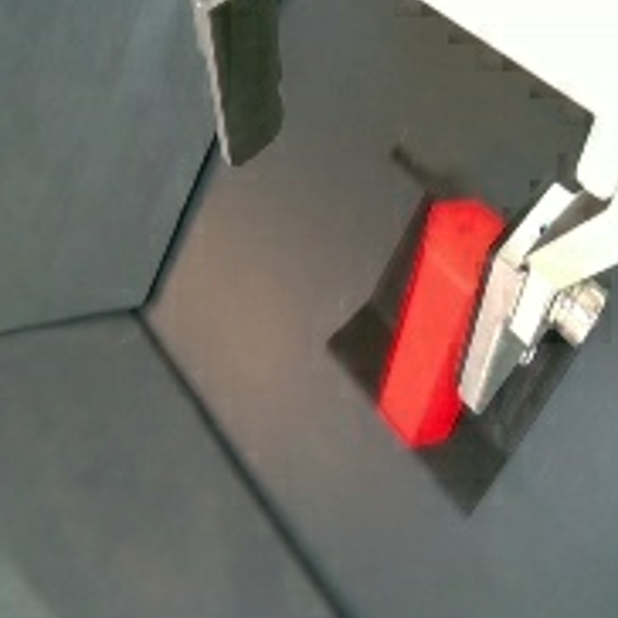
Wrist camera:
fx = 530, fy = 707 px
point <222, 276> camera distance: 441 mm
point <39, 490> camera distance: 413 mm
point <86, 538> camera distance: 397 mm
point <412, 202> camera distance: 358 mm
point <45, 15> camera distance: 400 mm
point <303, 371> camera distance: 400 mm
